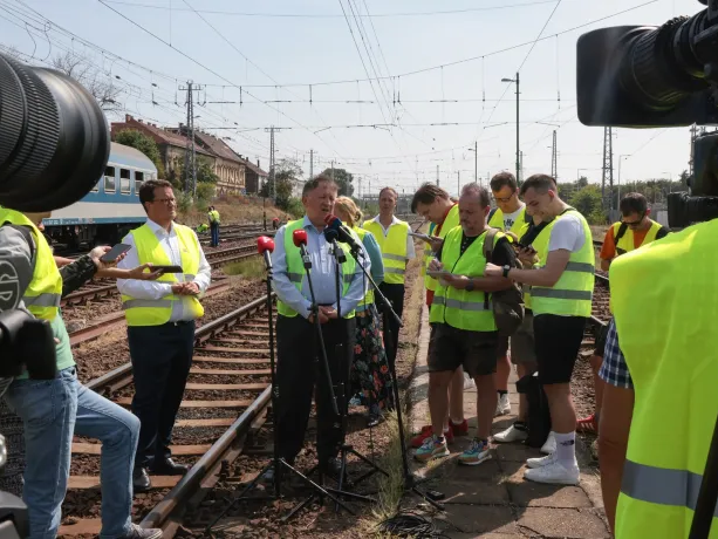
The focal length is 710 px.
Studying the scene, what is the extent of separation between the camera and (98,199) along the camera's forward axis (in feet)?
78.2

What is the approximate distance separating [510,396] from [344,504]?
2.88 m

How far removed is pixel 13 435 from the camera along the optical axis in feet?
10.1

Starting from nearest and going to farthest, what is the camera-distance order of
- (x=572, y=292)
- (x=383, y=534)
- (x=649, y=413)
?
(x=649, y=413) → (x=383, y=534) → (x=572, y=292)

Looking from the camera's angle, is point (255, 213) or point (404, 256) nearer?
point (404, 256)

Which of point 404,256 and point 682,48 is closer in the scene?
point 682,48

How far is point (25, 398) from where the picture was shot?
2977 mm

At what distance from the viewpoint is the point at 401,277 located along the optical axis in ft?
23.2

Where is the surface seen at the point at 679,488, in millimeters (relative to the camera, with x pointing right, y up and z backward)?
(600, -409, -1323)

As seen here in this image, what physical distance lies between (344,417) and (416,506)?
749 mm

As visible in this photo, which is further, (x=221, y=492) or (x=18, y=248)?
(x=221, y=492)

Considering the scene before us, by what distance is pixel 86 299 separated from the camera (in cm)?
1208

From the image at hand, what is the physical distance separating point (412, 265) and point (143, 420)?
1954 centimetres

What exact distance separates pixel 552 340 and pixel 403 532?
5.05 ft

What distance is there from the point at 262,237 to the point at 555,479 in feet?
7.77

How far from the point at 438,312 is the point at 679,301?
373 cm

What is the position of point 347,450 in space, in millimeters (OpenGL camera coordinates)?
(-77, -1192, -4664)

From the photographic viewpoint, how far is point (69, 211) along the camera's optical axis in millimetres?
21991

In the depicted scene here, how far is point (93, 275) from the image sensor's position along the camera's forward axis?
3903mm

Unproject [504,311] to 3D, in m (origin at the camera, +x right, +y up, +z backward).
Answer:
(0.97, -0.28, -4.74)

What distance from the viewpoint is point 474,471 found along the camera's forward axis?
475 cm

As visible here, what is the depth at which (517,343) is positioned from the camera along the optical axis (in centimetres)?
555

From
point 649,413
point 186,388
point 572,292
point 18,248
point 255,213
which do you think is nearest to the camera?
point 649,413
